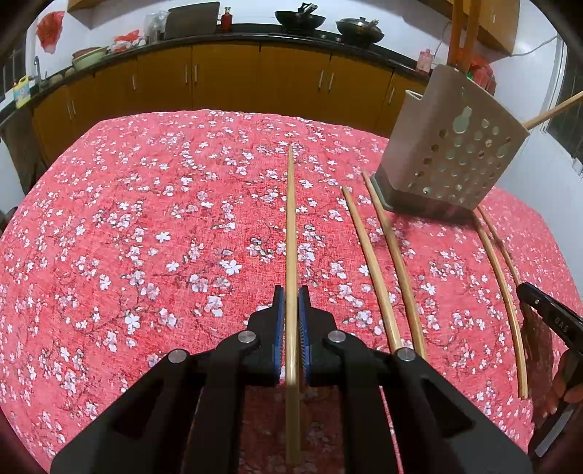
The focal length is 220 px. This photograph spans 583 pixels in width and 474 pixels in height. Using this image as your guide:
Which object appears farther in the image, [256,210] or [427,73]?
[427,73]

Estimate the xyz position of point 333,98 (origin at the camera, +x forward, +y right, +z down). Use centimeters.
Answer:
(110.7, 24.8, -80.0)

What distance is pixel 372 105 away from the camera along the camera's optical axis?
3.703 ft

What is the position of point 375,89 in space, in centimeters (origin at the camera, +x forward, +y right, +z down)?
(104.2, 49.4, -86.1)

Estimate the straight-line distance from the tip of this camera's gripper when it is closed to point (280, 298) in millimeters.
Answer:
27

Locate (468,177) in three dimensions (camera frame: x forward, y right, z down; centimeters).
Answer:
(16.2, 17.1, -5.8)

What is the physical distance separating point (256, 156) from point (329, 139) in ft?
0.354

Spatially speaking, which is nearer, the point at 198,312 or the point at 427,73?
the point at 198,312

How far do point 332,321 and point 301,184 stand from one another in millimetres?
141

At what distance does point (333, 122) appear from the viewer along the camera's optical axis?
1.231 m

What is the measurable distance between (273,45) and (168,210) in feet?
3.929

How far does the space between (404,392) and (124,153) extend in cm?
31.3

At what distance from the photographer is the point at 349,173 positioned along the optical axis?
0.227 metres

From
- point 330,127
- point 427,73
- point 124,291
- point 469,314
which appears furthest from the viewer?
point 427,73

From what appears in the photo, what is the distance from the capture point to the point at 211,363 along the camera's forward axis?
0.060 metres

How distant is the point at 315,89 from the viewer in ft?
3.496

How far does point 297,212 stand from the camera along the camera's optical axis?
6.98 inches

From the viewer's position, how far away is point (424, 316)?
0.132m

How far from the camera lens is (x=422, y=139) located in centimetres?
14.1

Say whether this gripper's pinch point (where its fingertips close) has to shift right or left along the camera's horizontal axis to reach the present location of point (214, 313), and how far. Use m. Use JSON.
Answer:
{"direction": "left", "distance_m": 0.043}

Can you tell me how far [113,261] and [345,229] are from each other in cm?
17.8

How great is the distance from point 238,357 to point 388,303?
0.341 feet

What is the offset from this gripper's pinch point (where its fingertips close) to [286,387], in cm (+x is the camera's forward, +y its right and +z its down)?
(-3.7, -0.2, 3.9)

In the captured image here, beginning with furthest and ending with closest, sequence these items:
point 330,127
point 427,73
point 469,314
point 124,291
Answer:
point 427,73
point 330,127
point 469,314
point 124,291

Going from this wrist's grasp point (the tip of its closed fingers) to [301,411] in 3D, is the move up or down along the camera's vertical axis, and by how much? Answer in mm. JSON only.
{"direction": "down", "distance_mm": 54}

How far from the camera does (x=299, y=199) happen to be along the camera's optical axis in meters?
0.188
